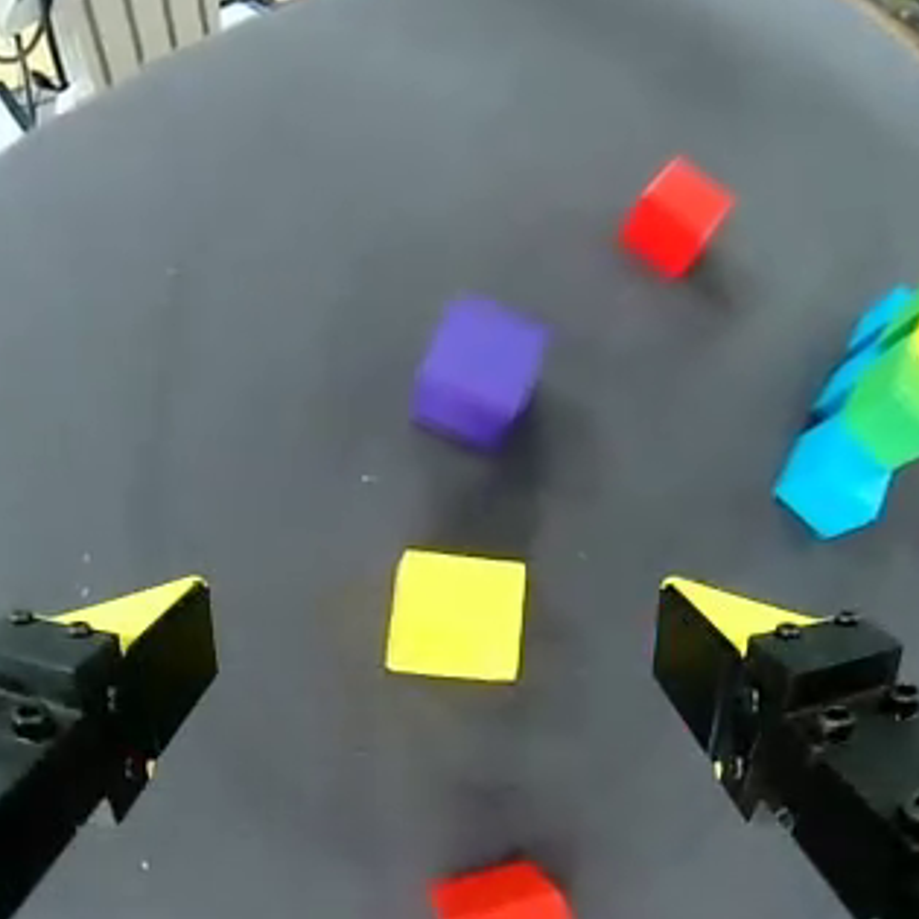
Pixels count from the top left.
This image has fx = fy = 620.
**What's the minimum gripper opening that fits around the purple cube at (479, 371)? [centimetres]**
Just about 3.1 centimetres.

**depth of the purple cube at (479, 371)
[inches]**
Somewhere near 6.6 inches.

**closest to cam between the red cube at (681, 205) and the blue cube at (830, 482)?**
The blue cube is closer.

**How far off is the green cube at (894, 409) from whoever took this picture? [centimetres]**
16.1 centimetres.

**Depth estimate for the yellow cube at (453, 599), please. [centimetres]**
The camera is 13.9 centimetres from the yellow cube at (453, 599).

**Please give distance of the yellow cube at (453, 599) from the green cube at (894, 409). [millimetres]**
About 148 millimetres, straight-line.

